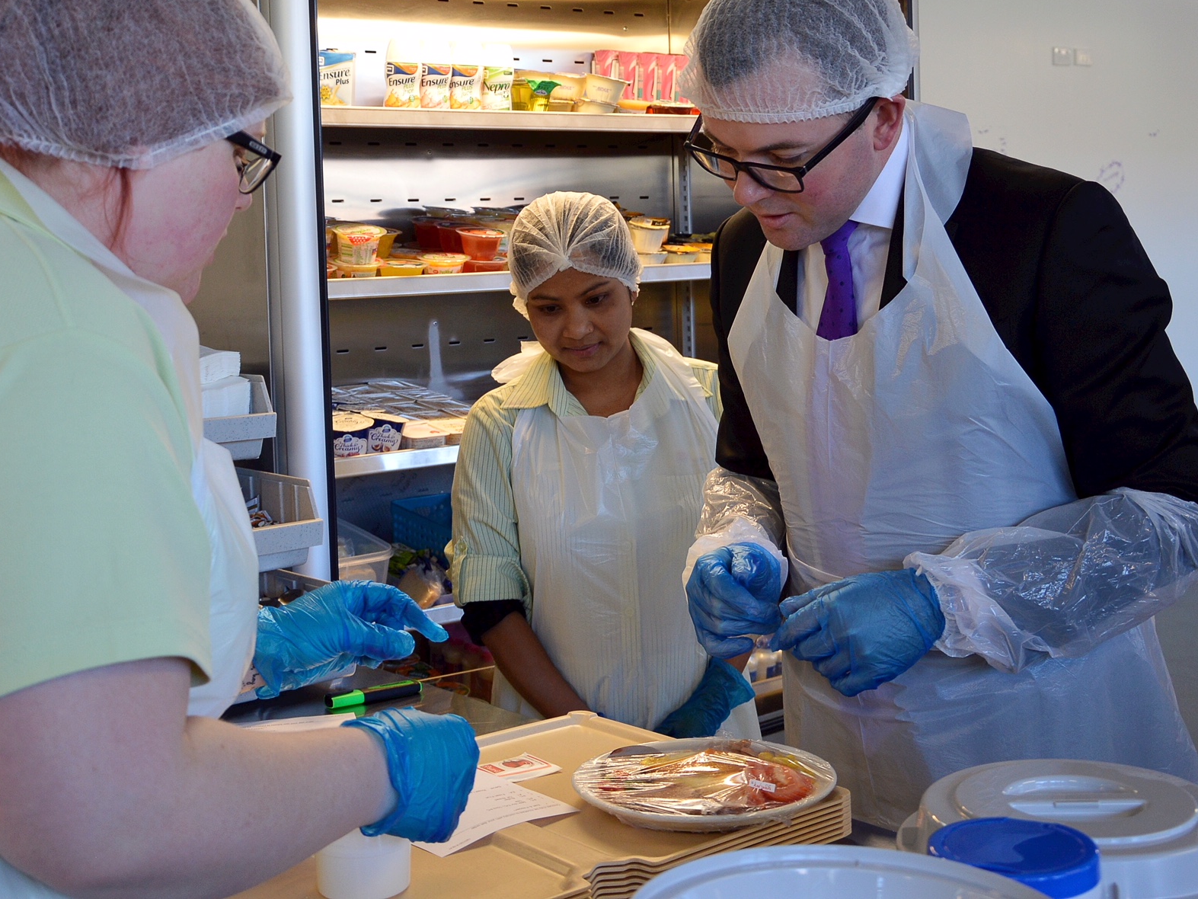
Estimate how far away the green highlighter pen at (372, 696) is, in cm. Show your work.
Edges: (327, 708), (421, 688)
Real span across the line of sight ≈ 16.0 cm
Span in pixels = √((421 − 327)² + (708 − 688)²) = 96 px
Focal length ≈ 1290 px
Depth = focal length × real span / span in pixels = 1290 × 16.0 / 96 = 215.0 cm
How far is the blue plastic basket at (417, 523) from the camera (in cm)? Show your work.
Edges: (438, 493), (438, 555)
Real span across the line of sight ≈ 15.8 cm
Span in pixels = 555 − 493 = 62 px
Depth = focal length × real span / span in pixels = 1290 × 15.8 / 62 = 328.7 cm
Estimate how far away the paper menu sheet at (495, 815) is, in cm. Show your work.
Edges: (417, 845), (553, 798)
Real span across the line of sight ≈ 16.2 cm
Span in pixels = √((553 − 417)² + (845 − 798)²) = 144 px
Depth = focal length × real span / span in pixels = 1290 × 16.2 / 144 = 145.1 cm
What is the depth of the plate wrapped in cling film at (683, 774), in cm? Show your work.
Edges: (589, 788), (815, 771)
Real span across the line of sight ≈ 25.9 cm
Span in pixels = √((815 − 589)² + (788 − 771)²) = 227 px
Depth = focal length × real span / span in pixels = 1290 × 25.9 / 227 = 147.2 cm
